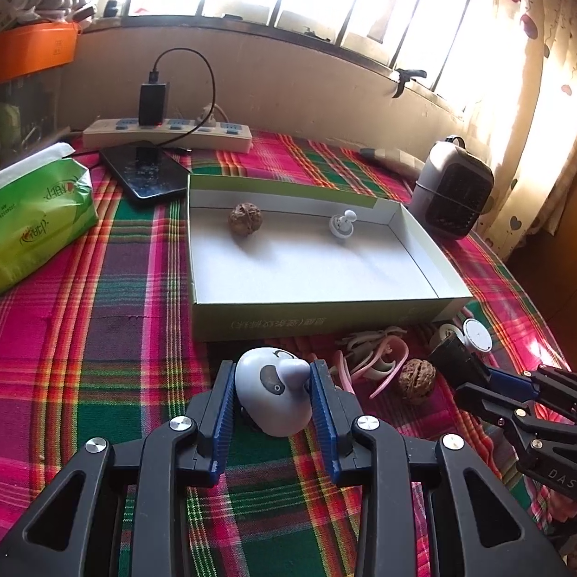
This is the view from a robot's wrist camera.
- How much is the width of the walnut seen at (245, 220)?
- About 2.9 cm.
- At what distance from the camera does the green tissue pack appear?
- 16.3 cm.
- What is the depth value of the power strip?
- Estimated at 30.3 cm.
